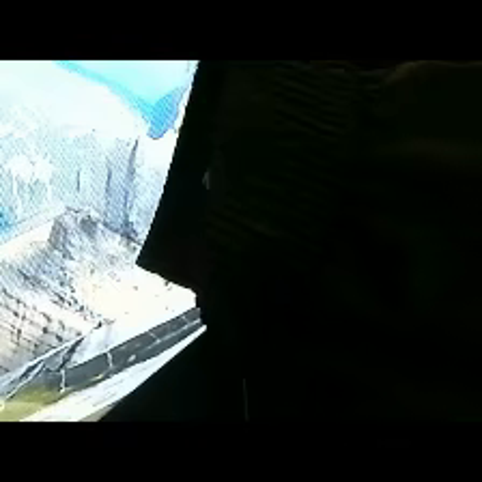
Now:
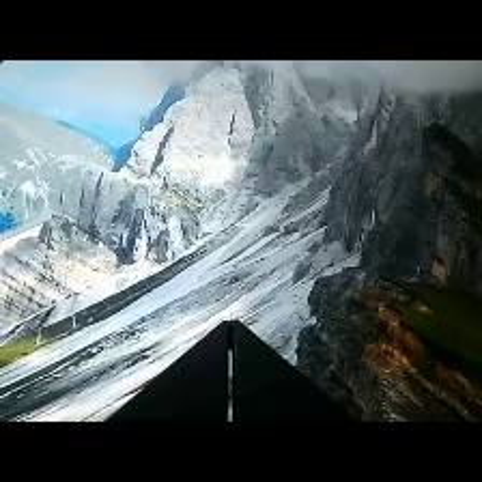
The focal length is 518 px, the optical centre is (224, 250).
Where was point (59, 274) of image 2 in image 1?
[82, 294]
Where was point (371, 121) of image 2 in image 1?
out of view
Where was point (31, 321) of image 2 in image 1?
[50, 360]
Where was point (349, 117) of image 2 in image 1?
out of view
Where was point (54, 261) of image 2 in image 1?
[75, 275]
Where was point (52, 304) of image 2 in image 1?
[77, 336]
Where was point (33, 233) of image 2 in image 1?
[38, 235]
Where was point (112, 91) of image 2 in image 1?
out of view
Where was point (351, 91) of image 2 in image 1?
out of view
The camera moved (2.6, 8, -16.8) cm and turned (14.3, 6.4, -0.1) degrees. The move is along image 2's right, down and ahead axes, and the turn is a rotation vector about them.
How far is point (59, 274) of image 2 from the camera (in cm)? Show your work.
In image 1: (82, 294)
Lens distortion: small
Corrected for the turn = (82, 294) rotated by (-14.3, -6.4, 0.1) degrees = (7, 434)
Parallax in y = 434 - 274 = 160 px
Pixels from centre = 434 - 250 = 184 px
Depth = (focal length · move down - pixels from centre · move ahead) / parallax = (518 · 8 - 184 · (-16.8)) / 160 = (4144 - (-3091.2)) / 160 = 7235.2 / 160 = 45.2 cm
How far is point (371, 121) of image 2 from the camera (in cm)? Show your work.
In image 1: out of view, so can't triangulate
Estimated depth ≈ 53.9 cm
